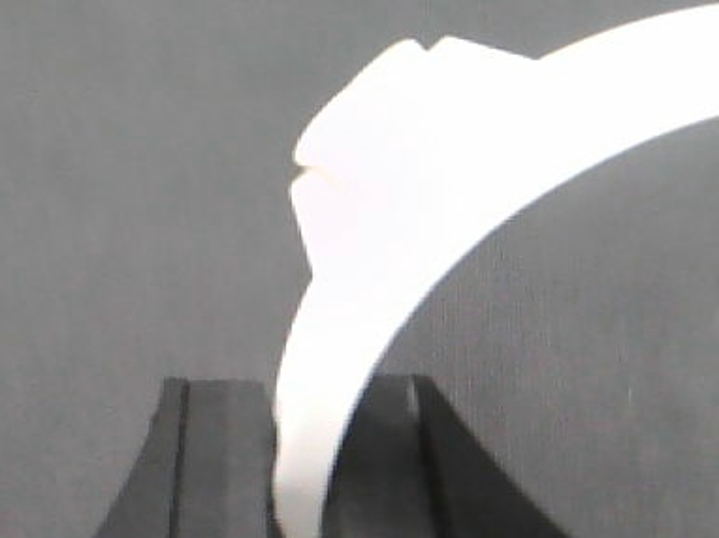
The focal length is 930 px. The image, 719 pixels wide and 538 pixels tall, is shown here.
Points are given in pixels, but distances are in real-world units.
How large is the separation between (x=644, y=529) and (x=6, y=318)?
27.9 centimetres

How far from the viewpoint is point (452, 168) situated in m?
0.099

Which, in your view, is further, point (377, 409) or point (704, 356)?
point (704, 356)

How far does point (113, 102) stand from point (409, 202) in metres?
0.427

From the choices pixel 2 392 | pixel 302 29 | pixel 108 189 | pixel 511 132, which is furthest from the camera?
pixel 302 29

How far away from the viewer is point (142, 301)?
42.1 centimetres

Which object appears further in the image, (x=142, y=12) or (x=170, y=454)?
(x=142, y=12)

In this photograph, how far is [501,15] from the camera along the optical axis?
20.63 inches

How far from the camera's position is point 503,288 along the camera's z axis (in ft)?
1.381

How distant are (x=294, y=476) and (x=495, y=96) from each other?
46 millimetres

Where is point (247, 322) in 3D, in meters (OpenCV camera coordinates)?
(-0.050, 0.024, 0.413)

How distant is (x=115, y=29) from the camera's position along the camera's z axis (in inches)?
20.94

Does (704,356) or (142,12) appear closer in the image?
(704,356)

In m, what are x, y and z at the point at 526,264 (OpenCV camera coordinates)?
(0.075, -0.002, 0.428)

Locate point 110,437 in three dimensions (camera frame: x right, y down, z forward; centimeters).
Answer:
(-10.2, 6.9, 38.3)

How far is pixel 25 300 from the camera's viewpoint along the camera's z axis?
42.3cm

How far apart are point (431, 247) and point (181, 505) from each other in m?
0.036

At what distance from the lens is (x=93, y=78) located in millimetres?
508

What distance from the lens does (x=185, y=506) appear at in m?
0.094

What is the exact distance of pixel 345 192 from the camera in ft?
0.367

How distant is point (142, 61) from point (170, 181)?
0.095m

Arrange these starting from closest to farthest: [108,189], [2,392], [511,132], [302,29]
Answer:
[511,132]
[2,392]
[108,189]
[302,29]

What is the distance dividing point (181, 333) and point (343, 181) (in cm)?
31.0
